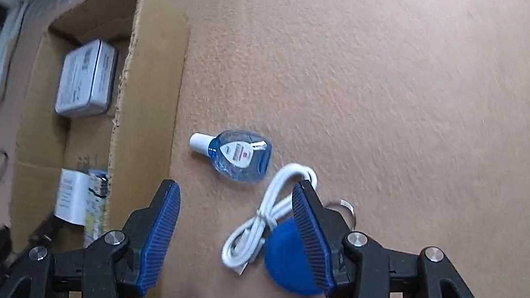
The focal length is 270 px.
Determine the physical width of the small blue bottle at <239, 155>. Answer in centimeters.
I'd estimate 2.9 centimeters.

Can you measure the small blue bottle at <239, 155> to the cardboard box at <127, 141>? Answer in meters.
My estimate is 0.066 meters.

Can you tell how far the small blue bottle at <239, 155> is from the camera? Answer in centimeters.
It's about 16.0 centimeters away.

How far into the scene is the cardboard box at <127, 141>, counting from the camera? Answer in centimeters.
It's 14.7 centimeters away.

